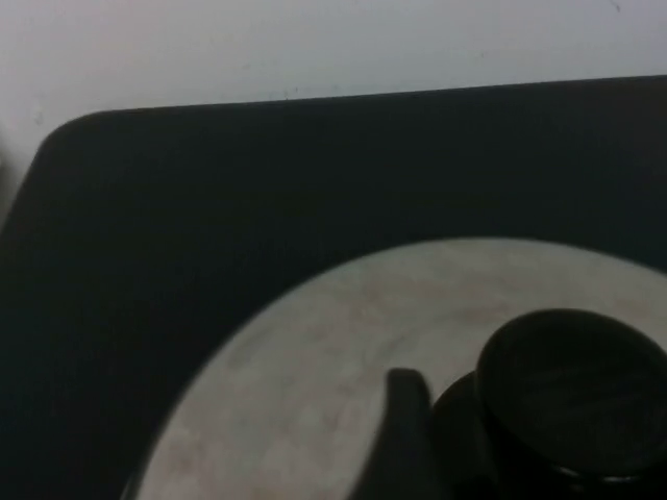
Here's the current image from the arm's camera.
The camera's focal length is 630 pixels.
Prompt: camera to the spot at pixel (548, 422) distance pls
(in inches) Tell me briefly.
Response: 4.9 in from the camera.

Prompt: Tell me the distance from the camera to the spot at pixel (594, 336). (in inches) Tell me briefly.
Response: Close to 5.6 in.

Prompt: camera to the spot at pixel (549, 323) distance pls
(in inches) Tell me briefly.
Response: Maybe 5.7 in.

Prompt: Which object, the spot at pixel (617, 339) or the spot at pixel (624, 461), has more distance to the camera? Tell me briefly.
Response: Looks like the spot at pixel (617, 339).

Prompt: depth of the spot at pixel (626, 403)
(in inches) Tell me briefly.
Response: Roughly 5.0 in.

Prompt: If I'm looking through this camera, how far away is the spot at pixel (624, 343), in inches? Tell me briefly.
Response: Somewhere near 5.5 in.

